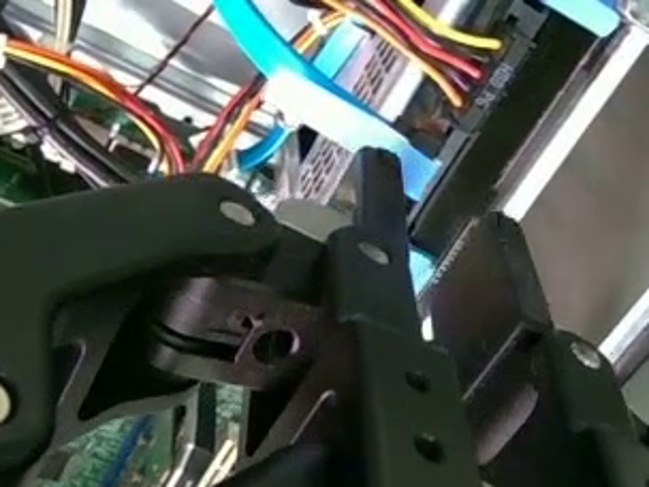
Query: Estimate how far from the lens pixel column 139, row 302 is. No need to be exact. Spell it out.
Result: Eleven centimetres
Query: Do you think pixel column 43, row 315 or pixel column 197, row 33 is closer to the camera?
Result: Pixel column 43, row 315
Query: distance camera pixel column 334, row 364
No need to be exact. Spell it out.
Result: Ten centimetres
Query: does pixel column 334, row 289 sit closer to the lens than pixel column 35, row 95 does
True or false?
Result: True
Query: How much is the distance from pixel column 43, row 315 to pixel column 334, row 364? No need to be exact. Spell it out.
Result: Three centimetres
